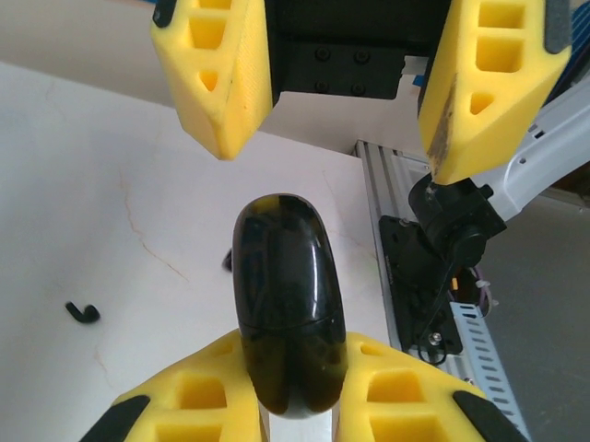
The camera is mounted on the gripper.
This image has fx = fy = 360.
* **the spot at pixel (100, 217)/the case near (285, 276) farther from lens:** the spot at pixel (100, 217)
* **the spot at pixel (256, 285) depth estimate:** 66mm
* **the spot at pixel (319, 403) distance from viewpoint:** 71mm
